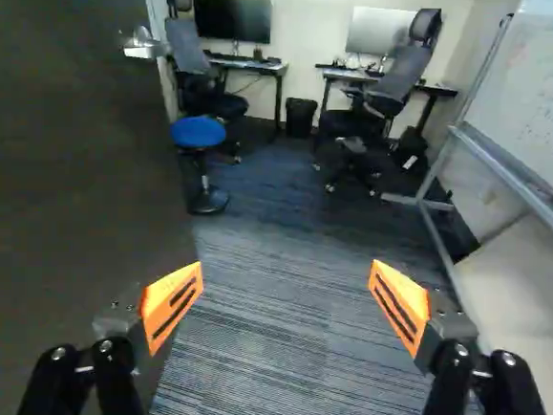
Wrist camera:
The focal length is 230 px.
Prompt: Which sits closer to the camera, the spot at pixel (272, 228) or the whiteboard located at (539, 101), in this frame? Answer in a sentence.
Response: The whiteboard located at (539, 101) is nearer the lens.

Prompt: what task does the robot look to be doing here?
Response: No manipulation task is evident; it just seems to be facing or moving through an office area.

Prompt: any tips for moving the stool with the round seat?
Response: Grip it firmly by the seat edge or the central post and keep it upright so it doesn't tip.

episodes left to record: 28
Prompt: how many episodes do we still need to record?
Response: There are 28 episodes left to record.

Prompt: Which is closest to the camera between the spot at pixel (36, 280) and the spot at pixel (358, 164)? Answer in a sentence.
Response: That's the spot at pixel (36, 280).

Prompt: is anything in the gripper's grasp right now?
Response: No, the jaws are open with nothing between them and they aren't touching anything.

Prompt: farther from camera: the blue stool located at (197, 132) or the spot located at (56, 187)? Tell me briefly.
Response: The blue stool.

